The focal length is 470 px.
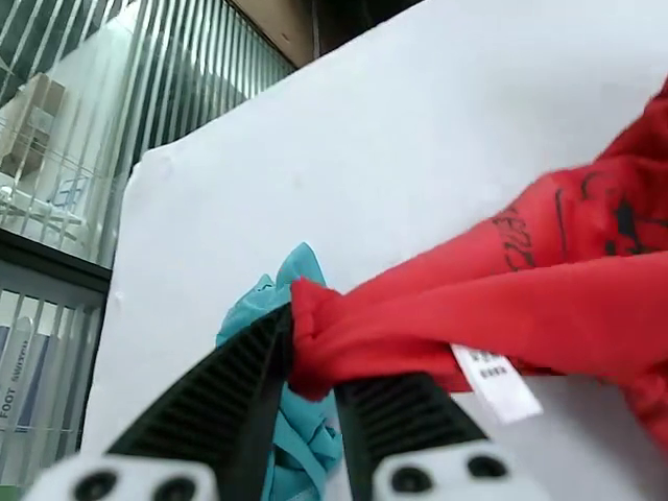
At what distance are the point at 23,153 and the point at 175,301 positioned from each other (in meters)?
0.369

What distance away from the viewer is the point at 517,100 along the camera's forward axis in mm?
399

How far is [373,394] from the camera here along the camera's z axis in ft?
0.334

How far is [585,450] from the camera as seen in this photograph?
27.7 centimetres

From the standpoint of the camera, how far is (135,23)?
38.17 inches

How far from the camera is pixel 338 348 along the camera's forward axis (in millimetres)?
109

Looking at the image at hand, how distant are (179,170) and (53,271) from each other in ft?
0.656

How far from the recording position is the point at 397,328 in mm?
110

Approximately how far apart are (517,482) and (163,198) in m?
0.632

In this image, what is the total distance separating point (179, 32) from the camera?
1.085 m

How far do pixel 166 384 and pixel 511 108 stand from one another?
42.3 cm

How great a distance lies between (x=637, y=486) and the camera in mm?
257

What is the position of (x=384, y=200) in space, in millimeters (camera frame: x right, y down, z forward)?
(47, -45, 432)

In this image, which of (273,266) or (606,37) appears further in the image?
(273,266)

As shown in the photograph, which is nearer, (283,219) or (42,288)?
(283,219)

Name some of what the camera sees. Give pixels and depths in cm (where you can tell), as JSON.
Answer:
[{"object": "red shirt", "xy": [542, 303]}, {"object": "teal shirt", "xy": [303, 423], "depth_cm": 34.3}]

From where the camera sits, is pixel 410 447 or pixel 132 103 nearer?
pixel 410 447

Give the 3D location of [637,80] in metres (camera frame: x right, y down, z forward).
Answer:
(0.225, -0.125, 0.350)
